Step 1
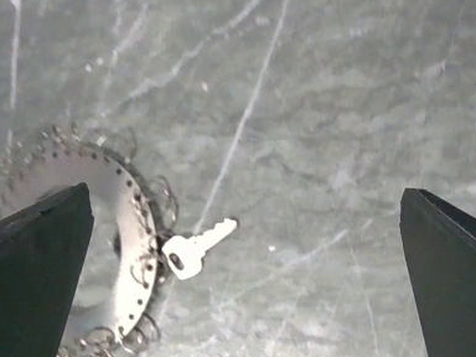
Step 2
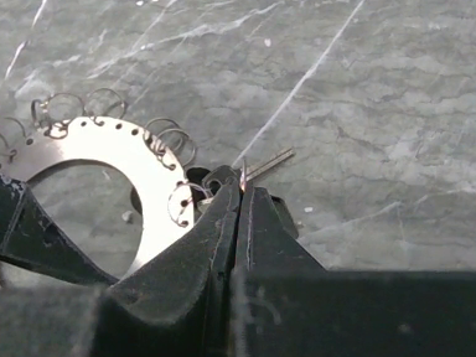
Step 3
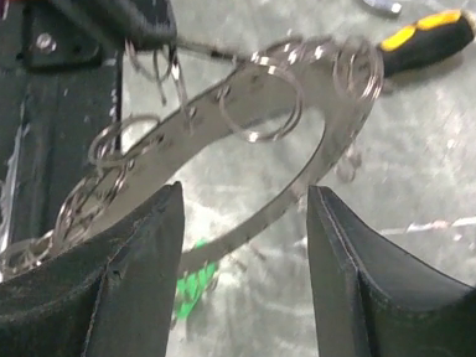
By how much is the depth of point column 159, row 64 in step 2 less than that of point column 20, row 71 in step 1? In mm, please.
71 millimeters
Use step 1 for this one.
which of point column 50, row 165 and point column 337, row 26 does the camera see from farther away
point column 50, row 165
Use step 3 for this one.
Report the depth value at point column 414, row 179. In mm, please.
316 millimeters
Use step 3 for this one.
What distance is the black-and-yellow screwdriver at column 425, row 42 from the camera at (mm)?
322 millimeters
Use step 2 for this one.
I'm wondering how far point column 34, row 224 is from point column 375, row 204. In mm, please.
167 millimeters
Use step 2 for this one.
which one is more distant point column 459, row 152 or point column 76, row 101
point column 76, row 101
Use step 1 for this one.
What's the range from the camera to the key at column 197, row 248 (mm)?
340 millimeters
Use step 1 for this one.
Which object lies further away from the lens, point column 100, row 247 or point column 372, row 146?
point column 100, row 247
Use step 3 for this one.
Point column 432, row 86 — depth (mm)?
339 millimeters
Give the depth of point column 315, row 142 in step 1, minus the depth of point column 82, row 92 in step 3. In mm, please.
-55 millimeters
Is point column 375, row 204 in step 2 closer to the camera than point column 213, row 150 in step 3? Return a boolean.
true
